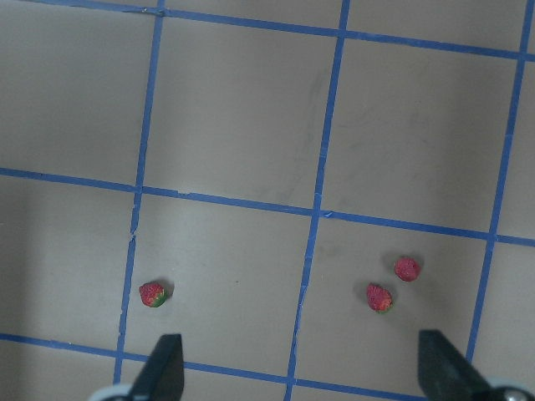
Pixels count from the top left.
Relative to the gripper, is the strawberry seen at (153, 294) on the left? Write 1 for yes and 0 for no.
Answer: 1
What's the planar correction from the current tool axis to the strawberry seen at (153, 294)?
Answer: left: 16.7 cm and down: 10.0 cm
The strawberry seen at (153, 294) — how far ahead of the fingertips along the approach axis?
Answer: 34.0 cm
